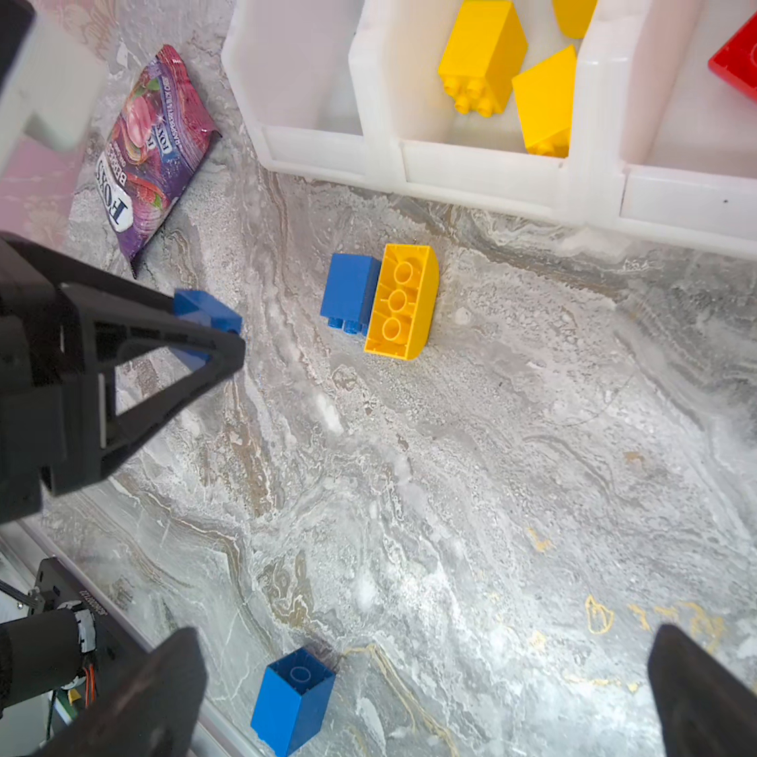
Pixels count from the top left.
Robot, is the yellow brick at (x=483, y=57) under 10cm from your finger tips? Nope.
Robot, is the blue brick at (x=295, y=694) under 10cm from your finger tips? Nope.
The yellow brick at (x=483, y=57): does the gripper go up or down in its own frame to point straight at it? Up.
